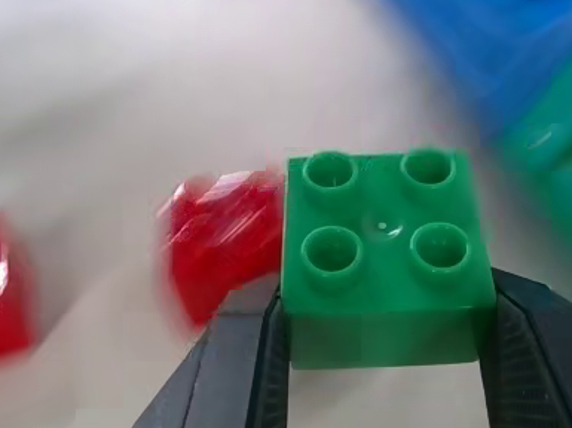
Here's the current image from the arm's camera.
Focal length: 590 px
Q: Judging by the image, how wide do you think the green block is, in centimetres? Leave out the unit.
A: 3.1
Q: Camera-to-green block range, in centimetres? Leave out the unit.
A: 8.9
